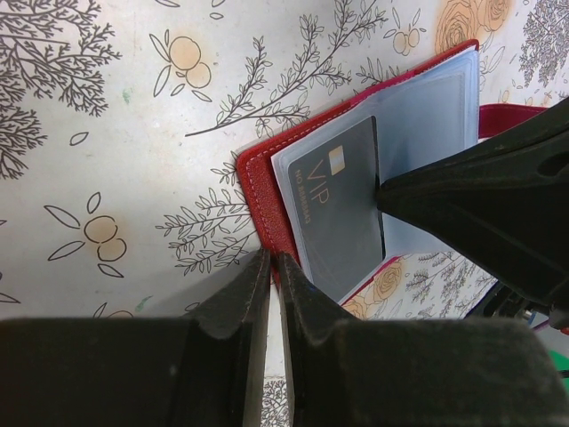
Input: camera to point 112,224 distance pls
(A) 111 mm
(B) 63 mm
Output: A
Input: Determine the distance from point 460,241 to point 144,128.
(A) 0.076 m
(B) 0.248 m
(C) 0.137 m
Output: C
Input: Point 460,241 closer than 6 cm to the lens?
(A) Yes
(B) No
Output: B
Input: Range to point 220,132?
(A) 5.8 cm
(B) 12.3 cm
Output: B
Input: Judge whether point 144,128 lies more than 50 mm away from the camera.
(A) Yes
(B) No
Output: A
